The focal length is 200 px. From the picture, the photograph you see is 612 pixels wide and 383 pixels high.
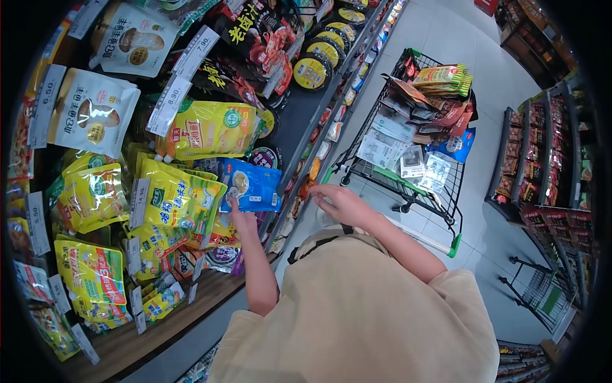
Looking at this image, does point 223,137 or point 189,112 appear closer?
point 189,112

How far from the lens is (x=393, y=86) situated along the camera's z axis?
0.67m

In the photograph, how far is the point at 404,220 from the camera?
4.687 feet

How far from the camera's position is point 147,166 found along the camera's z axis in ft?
1.00

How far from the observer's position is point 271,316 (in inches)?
12.39

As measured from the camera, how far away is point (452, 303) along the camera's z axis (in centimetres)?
21.3

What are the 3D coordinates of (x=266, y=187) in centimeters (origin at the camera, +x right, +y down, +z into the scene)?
(-13.6, -3.0, 65.2)

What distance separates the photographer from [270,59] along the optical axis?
0.43 metres

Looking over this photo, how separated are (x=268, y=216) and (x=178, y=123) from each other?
679mm

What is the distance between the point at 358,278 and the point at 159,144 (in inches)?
19.13

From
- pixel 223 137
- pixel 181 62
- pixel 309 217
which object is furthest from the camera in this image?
pixel 309 217

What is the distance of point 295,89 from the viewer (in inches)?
36.06

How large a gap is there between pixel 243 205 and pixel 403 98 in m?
0.78

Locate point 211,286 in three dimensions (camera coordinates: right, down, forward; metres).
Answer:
(-0.481, 0.446, 0.821)

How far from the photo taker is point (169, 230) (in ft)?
1.36

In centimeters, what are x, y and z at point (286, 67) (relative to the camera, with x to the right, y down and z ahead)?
(-8.6, -54.0, 68.6)

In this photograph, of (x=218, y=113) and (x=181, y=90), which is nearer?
(x=181, y=90)

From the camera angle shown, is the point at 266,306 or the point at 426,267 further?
the point at 266,306

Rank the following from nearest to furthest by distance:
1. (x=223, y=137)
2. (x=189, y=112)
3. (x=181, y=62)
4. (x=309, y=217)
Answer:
1. (x=181, y=62)
2. (x=189, y=112)
3. (x=223, y=137)
4. (x=309, y=217)

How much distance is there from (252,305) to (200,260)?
0.819ft

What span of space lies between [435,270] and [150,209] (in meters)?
0.63

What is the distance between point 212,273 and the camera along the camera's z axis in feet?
3.03

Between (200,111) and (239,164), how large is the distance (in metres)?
0.28
